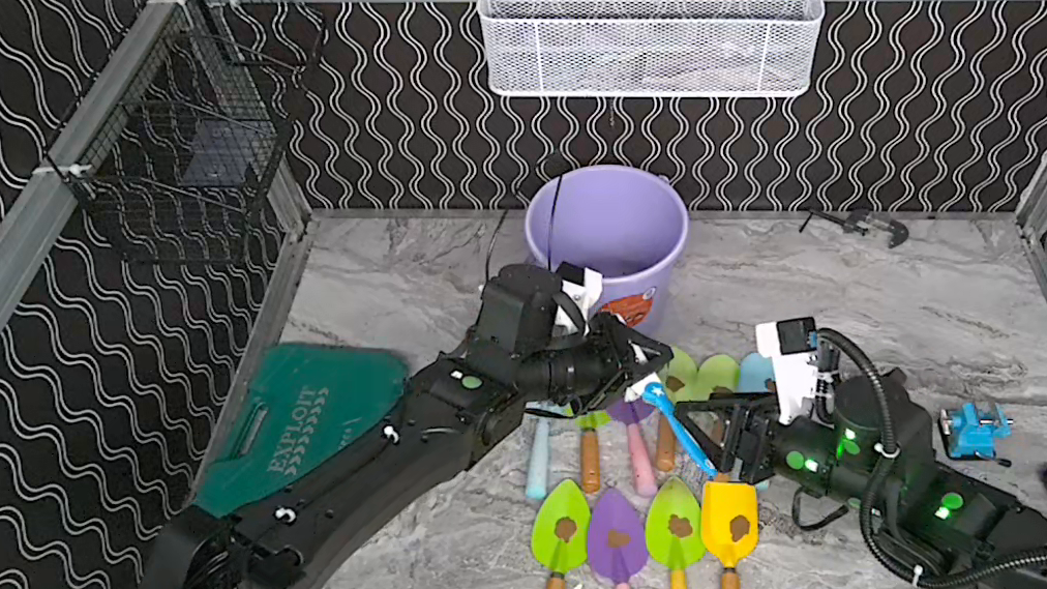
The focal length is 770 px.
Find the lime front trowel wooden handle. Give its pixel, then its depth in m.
(562, 527), 0.905 m
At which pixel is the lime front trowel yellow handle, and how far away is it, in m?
(674, 524), 0.907 m
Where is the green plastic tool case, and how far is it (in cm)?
(301, 388), 96.9 cm
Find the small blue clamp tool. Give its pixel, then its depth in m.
(976, 426), 0.928 m
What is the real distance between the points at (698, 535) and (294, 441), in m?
0.494
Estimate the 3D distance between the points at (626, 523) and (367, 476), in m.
0.452
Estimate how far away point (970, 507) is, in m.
0.584
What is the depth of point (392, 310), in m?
1.114
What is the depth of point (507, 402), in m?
0.631
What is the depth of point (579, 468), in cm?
94.9
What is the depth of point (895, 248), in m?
1.177
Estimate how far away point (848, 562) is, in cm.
89.0
